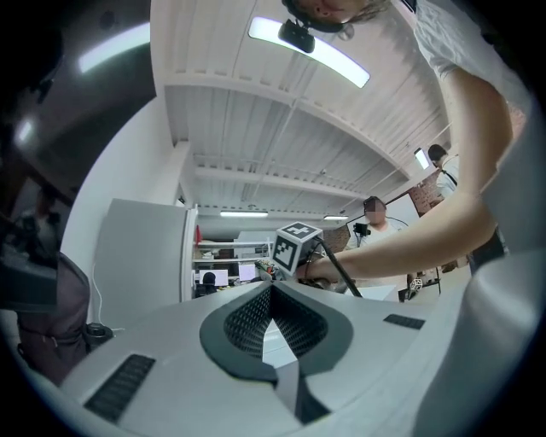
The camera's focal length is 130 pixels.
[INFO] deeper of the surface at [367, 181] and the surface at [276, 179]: the surface at [367, 181]
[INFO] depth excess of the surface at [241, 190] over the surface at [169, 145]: 1.74 metres
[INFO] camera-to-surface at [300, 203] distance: 4.00 metres
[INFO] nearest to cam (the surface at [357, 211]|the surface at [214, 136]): the surface at [214, 136]
